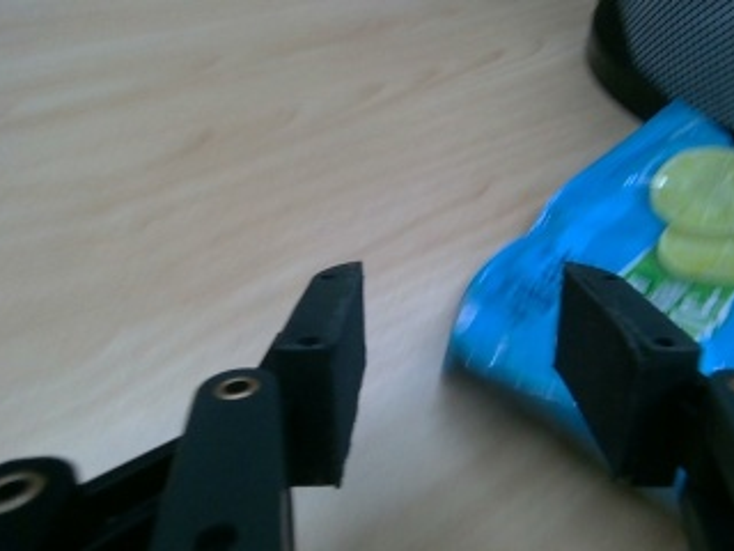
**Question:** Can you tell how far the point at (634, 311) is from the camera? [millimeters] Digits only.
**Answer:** 77

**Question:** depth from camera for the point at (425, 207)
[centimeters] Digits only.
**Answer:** 20.9

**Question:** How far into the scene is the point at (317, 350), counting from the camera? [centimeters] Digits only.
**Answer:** 7.3

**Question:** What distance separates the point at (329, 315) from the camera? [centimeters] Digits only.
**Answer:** 8.3

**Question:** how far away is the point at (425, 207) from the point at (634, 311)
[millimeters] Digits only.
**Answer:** 138

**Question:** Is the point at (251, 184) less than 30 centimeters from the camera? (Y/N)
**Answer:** Y

